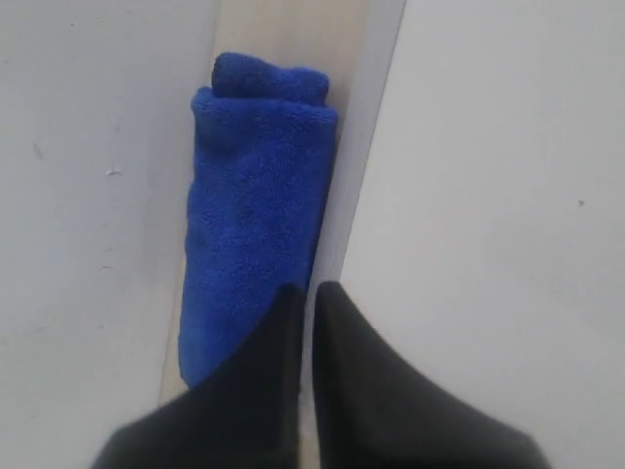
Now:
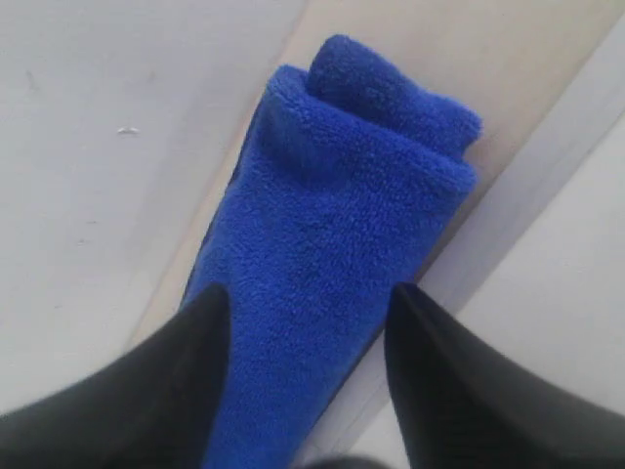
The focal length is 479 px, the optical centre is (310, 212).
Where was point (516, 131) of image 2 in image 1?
[349, 77]
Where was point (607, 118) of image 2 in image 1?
[389, 47]
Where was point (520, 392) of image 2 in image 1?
on the gripper
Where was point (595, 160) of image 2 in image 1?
[392, 75]
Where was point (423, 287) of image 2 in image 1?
[333, 203]
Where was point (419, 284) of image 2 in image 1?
[330, 202]
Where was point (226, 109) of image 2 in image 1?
[179, 139]
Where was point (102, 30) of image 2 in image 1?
[74, 105]
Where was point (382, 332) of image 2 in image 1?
[319, 246]
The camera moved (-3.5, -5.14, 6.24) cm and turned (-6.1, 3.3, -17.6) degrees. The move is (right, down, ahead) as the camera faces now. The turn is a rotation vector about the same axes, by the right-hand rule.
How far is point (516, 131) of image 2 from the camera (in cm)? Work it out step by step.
In image 1: (349, 77)
Lens distortion: small
Corrected for the turn = (349, 77) rotated by (6.1, -3.3, 17.6) degrees = (371, 36)
Shift in x = 371 - 516 = -145 px
Pixels from centre = 371 - 310 = 61 px
Depth = (focal length · move right - pixels from centre · move ahead) / shift = (479 · (-3.5) - 61 · 6.24) / (-145) = (-1676.5 - 380.64) / (-145) = -2057.14 / (-145) = 14.2 cm
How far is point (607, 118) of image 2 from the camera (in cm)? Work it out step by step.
In image 1: (389, 47)
Lens distortion: small
Corrected for the turn = (389, 47) rotated by (6.1, -3.3, 17.6) degrees = (419, 20)
Shift in x = 419 - 607 = -188 px
Pixels from centre = 419 - 310 = 109 px
Depth = (focal length · move right - pixels from centre · move ahead) / shift = (479 · (-3.5) - 109 · 6.24) / (-188) = (-1676.5 - 680.16) / (-188) = -2356.66 / (-188) = 12.5 cm
